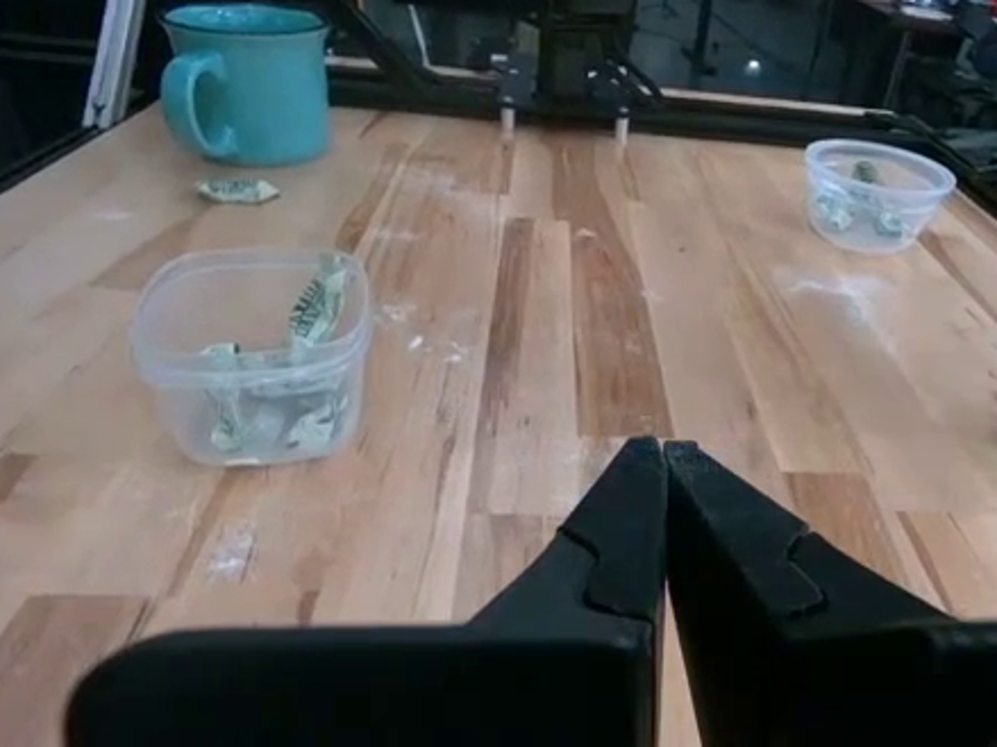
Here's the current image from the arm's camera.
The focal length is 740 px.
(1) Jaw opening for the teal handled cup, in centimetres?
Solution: 11.0 centimeters
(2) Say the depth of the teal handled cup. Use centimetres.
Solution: 50.5 centimeters
